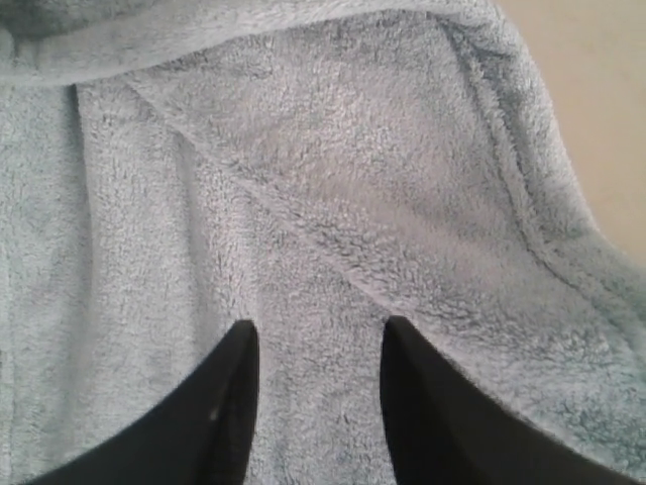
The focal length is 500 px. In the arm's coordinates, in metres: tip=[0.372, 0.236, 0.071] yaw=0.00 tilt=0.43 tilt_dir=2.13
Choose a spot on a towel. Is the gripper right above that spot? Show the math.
Towel: pixel (310, 169)
Where the gripper would land: (360, 306)
Gap right in the picture ~ -0.021 m
Gap up in the picture ~ 0.053 m
Picture right, in the arm's axes = (cos(yaw), sin(yaw)) = (cos(0.00), sin(0.00)) = (1.000, 0.000)
Picture up, in the arm's axes = (-sin(yaw), cos(yaw)) = (0.000, 1.000)
Move = gap right * picture right + gap up * picture up = -0.021 * (1.000, 0.000) + 0.053 * (0.000, 1.000) = (-0.021, 0.053) m
Goal = tip + move = (0.372, 0.236) + (-0.021, 0.053) = (0.351, 0.289) m
Length of the move = sqrt((-0.021)**2 + 0.053**2) = 0.057 m
Lined up (within 0.02 m)? 0.057 >= 0.02, so no
